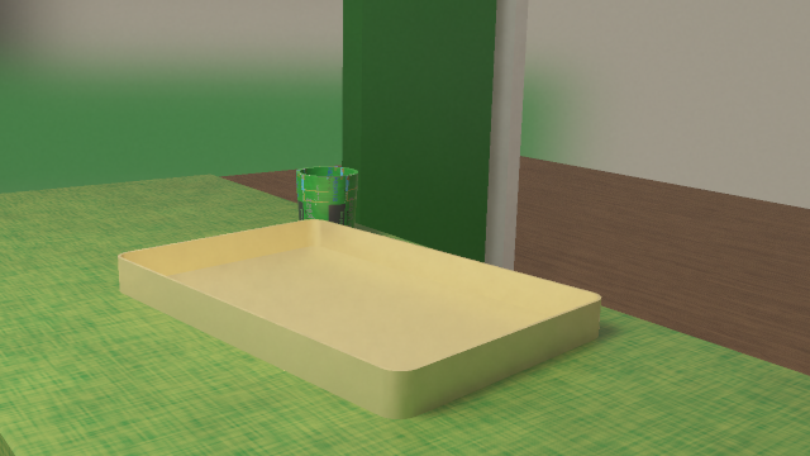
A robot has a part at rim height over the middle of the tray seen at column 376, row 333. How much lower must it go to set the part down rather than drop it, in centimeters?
3.0

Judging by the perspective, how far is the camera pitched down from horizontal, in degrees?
13

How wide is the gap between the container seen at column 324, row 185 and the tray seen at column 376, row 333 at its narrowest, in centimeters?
1.1

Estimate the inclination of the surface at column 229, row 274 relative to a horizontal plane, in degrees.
0

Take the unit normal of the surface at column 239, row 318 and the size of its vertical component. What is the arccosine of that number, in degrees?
90

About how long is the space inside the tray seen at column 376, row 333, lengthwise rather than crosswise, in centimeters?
37.2

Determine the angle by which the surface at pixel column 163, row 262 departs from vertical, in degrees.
0

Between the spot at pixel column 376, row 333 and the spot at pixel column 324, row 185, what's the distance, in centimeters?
30.0

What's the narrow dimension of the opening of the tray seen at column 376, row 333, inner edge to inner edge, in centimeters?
23.8

